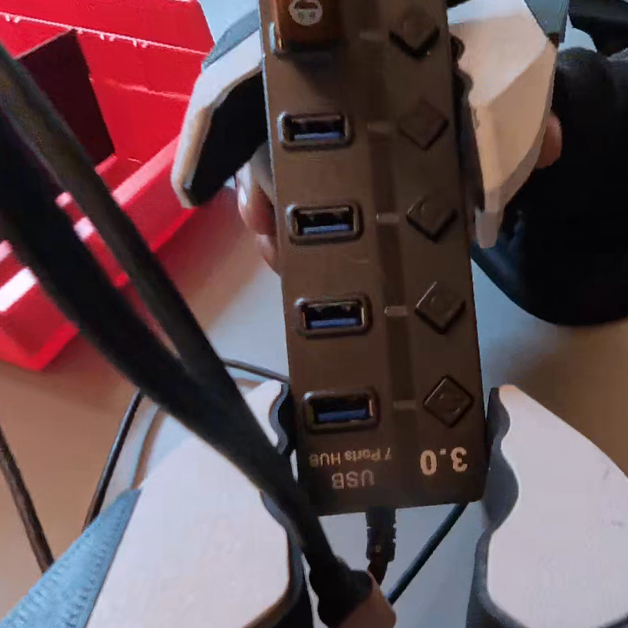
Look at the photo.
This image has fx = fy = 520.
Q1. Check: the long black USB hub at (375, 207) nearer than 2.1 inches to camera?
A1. No.

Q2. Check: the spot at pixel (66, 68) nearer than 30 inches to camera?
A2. Yes.

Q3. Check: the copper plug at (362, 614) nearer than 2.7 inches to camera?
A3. No.

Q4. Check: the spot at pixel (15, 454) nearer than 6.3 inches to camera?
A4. No.

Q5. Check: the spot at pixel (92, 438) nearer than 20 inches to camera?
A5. Yes.

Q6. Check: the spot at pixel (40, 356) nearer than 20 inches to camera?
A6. Yes.

